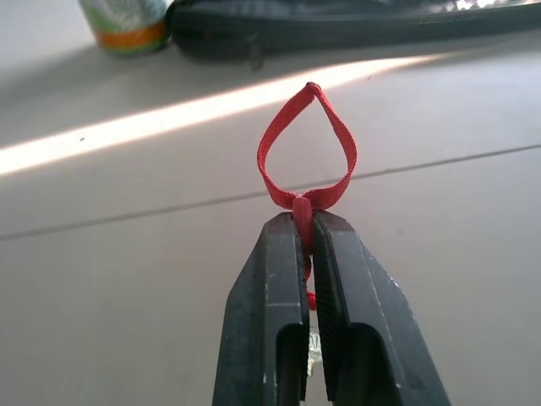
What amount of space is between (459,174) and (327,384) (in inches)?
6.27

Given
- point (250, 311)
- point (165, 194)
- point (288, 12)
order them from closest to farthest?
point (250, 311), point (165, 194), point (288, 12)

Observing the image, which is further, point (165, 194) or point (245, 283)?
point (165, 194)

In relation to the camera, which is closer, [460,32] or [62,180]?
[62,180]

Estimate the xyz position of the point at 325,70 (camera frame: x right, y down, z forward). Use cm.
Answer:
(4.4, -10.8, 26.7)

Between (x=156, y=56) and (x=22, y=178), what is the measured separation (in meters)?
0.156

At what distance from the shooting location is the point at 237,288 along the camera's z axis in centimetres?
6.8

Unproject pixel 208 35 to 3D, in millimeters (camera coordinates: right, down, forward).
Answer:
(-49, -133, 261)

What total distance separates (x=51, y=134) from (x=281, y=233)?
8.90 inches

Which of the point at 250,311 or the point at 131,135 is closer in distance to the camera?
the point at 250,311

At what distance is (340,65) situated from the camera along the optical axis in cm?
27.1

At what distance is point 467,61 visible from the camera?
266 mm

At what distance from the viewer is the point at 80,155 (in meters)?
0.215

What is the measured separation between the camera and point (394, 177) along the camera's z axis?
0.610ft

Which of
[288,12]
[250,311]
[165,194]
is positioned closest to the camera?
[250,311]

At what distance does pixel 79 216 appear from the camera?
0.180 meters

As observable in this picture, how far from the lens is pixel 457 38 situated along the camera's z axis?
282 mm

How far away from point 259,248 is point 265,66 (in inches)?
9.20

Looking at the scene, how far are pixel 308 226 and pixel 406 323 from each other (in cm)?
3.5

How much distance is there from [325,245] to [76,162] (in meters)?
0.195

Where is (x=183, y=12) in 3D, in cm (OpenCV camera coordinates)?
(-6.8, -15.1, 25.9)

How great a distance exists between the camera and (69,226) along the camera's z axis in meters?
0.176

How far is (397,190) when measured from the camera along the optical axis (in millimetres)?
179
